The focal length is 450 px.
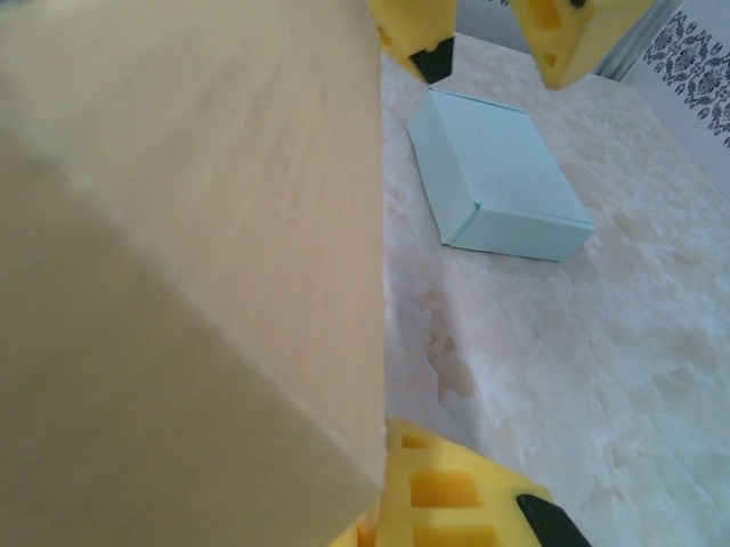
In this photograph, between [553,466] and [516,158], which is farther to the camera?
[516,158]

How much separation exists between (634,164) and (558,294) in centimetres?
28.8

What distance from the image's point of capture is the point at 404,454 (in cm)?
7.6

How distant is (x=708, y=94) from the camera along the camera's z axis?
570 mm

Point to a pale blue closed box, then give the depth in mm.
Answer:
(496, 177), 326 mm

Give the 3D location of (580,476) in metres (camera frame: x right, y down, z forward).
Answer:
(0.117, 0.109, 0.243)

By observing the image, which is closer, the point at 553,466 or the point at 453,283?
the point at 553,466

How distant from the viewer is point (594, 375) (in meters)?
0.29

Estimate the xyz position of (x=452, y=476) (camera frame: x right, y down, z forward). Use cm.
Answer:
(1.4, 3.1, 7.0)

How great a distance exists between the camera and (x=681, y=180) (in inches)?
20.75

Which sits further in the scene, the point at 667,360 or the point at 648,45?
the point at 648,45

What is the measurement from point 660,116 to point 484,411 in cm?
60.2

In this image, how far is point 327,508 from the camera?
0.158 ft

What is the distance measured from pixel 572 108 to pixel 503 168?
0.30 metres

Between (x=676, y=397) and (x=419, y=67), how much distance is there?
0.914 feet

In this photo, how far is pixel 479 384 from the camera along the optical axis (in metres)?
0.26

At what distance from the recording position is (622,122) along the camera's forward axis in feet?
1.92

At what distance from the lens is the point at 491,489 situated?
0.211 ft

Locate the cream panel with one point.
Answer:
(171,285)
